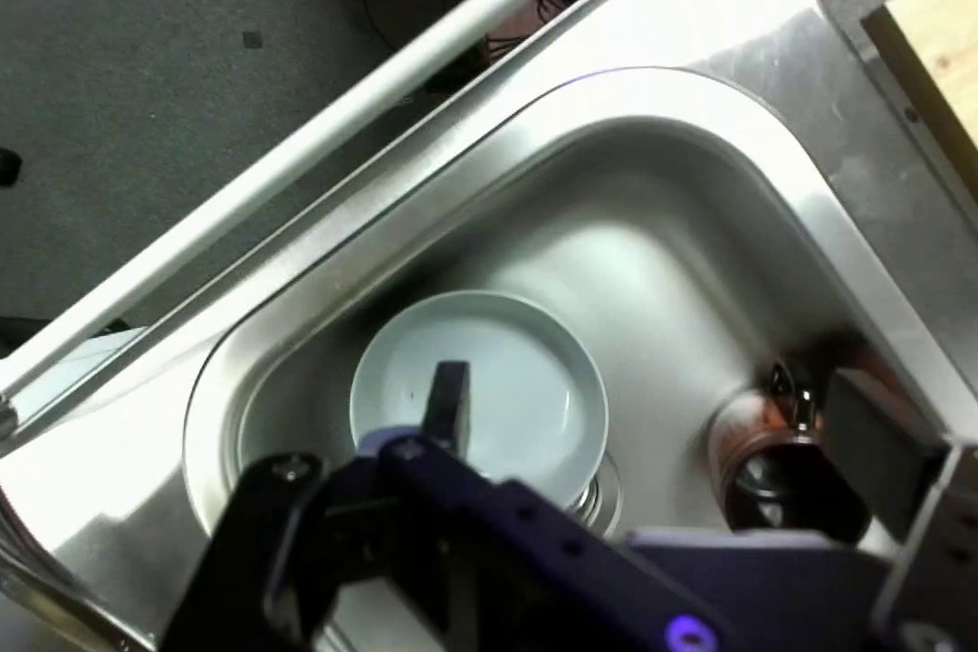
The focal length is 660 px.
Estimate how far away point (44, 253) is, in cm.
142.2
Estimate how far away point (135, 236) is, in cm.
140.4
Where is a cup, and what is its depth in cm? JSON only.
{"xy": [754, 453], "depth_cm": 43.3}
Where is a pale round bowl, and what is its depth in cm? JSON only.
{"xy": [505, 380], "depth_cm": 51.2}
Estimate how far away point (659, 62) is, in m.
0.340
